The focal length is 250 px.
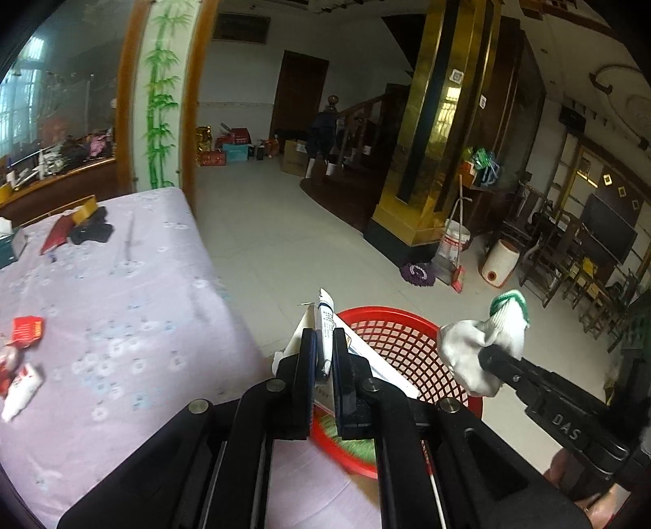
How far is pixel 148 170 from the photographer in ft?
2.517

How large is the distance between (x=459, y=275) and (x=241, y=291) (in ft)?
5.630

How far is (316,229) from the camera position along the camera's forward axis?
2.174 meters

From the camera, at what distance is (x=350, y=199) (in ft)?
8.194

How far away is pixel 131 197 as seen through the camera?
50.7 centimetres

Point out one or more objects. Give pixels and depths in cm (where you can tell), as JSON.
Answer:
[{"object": "glove", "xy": [465, 353], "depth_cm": 15.8}, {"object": "purple flowered table", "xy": [122, 326], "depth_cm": 22.9}, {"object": "white toothpaste box", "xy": [326, 322], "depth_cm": 11.9}, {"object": "white bottle", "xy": [20, 391]}, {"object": "red mesh basket", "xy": [403, 338]}]

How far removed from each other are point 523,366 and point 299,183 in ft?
10.688

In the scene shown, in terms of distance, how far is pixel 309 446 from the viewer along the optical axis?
0.577 ft

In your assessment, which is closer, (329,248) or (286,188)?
(329,248)

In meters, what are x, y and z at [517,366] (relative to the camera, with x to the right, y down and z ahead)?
(0.129, 0.064, 0.120)

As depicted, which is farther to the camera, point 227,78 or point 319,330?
point 227,78

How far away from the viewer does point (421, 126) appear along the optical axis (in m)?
1.460

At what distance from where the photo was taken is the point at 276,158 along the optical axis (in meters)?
4.108

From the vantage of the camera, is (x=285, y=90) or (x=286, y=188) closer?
(x=286, y=188)

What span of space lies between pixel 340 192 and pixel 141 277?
8.375 ft

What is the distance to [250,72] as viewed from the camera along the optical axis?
10.200 ft

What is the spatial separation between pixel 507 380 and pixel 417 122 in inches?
72.55

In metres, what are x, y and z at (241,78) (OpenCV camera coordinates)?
(-1.380, -3.220, 3.106)
